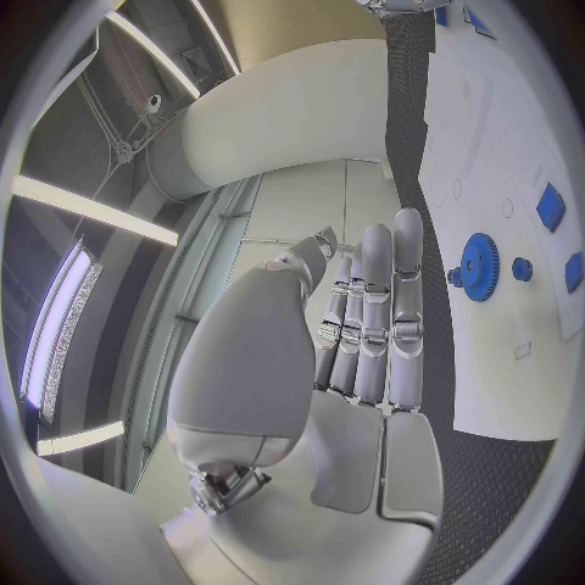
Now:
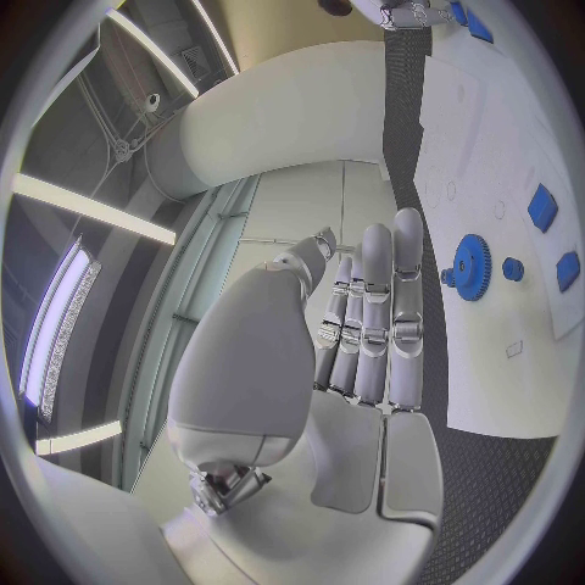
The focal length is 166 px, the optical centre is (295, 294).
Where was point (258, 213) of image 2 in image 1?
[261, 214]
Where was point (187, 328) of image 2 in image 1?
[189, 328]
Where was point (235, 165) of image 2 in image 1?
[237, 165]
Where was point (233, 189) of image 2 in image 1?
[235, 189]
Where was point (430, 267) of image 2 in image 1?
[436, 267]
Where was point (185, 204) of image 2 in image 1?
[188, 204]
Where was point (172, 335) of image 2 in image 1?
[174, 336]
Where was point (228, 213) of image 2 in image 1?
[230, 214]
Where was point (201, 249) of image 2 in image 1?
[204, 249]
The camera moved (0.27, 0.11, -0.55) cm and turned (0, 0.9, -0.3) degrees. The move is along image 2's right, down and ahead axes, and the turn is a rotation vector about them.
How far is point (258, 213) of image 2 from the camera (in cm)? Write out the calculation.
In image 1: (261, 214)
Lens distortion: too large to triangulate
Estimated depth ≈ 144.1 cm
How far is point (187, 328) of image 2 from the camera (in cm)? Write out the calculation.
In image 1: (189, 328)
Lens distortion: too large to triangulate
Estimated depth ≈ 135.8 cm
